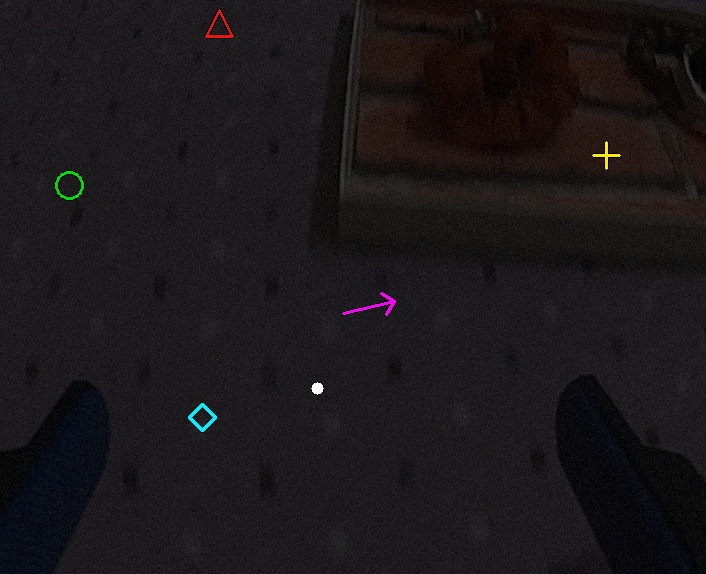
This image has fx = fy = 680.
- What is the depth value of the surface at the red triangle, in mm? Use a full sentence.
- The distance between the lens and the surface at the red triangle is 480 millimeters.
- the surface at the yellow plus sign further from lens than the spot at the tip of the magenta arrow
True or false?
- True
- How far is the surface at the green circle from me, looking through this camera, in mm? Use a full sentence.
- The surface at the green circle sits 361 millimeters from the camera.
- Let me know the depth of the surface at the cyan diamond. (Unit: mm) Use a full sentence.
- Relative to the camera, the surface at the cyan diamond sits at a depth of 274 millimeters.
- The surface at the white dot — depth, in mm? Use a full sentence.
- The distance from the camera to the surface at the white dot is 286 millimeters.
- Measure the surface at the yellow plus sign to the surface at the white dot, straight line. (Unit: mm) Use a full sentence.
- The Euclidean distance from the surface at the yellow plus sign to the surface at the white dot measures 232 millimeters.
